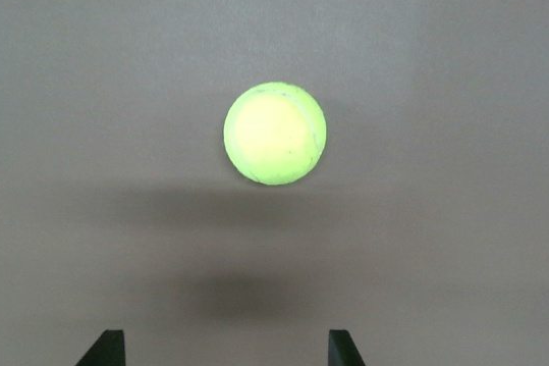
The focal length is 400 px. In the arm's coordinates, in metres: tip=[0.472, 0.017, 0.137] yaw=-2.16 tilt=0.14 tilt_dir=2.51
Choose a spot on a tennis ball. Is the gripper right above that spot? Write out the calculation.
Tennis ball: pixel (274, 126)
Where the gripper would land: (239, 232)
Offset right in the picture ≈ 0.025 m
Offset up in the picture ≈ 0.083 m
Picture right, in the arm's axes = (cos(yaw), sin(yaw)) = (cos(-2.16), sin(-2.16)) = (-0.556, -0.831)
Picture up, in the arm's axes = (-sin(yaw), cos(yaw)) = (0.831, -0.556)
Move = offset right * picture right + offset up * picture up = 0.025 * (-0.556, -0.831) + 0.083 * (0.831, -0.556) = (0.055, -0.067) m
New position = tip + move = (0.472, 0.017) + (0.055, -0.067) = (0.527, -0.050) m
Length of the move = sqrt(0.055^2 + (-0.067)^2) = 0.087 m
Lined up (within 0.02 m)? 0.087 >= 0.02, so no
